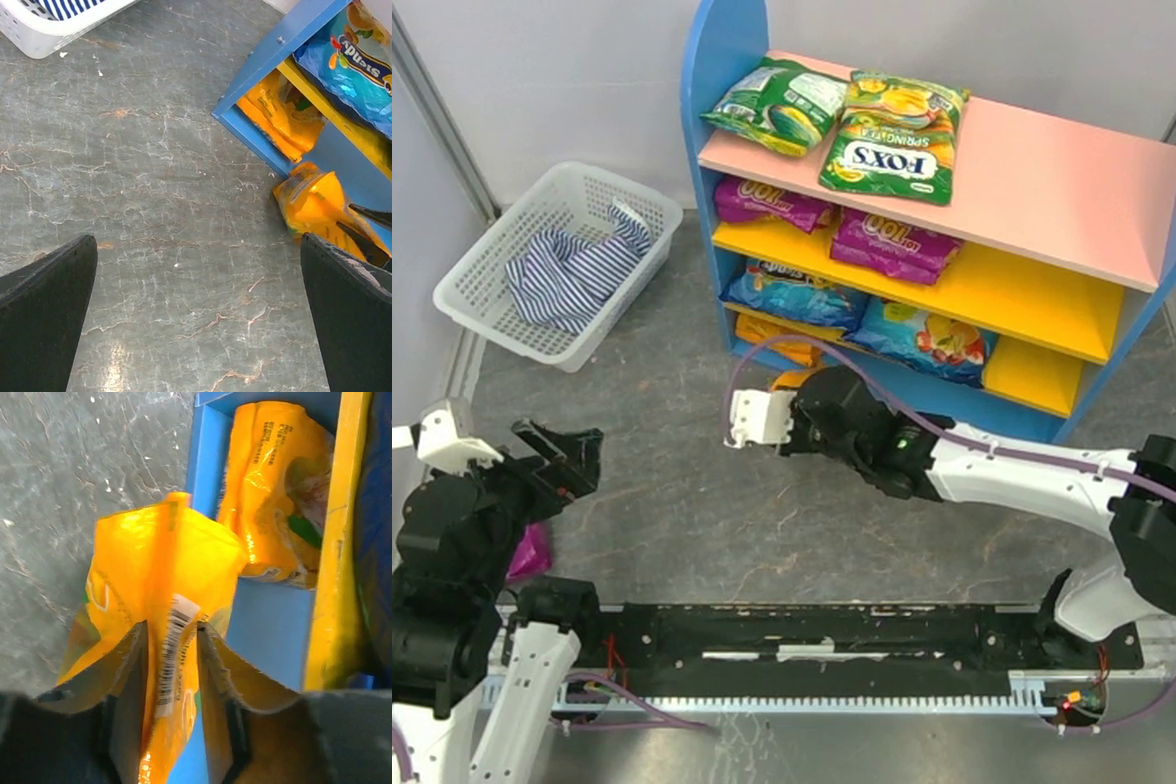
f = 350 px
the glossy orange plastic candy pouch near (x=159, y=567) distance from viewpoint (mm): 149
the point at (x=29, y=537) observed depth (mm): 220
nearer to lens (the point at (x=281, y=519) / the point at (x=41, y=557)): point at (x=41, y=557)
the glossy orange plastic candy pouch near (x=159, y=567) to the point at (x=2, y=519) dist (mm): 124
range to the point at (x=284, y=558) (mm): 289
Euclidean distance the point at (x=281, y=519) to the point at (x=284, y=558) (mm): 34
the point at (x=2, y=519) distance to camera (mm): 209
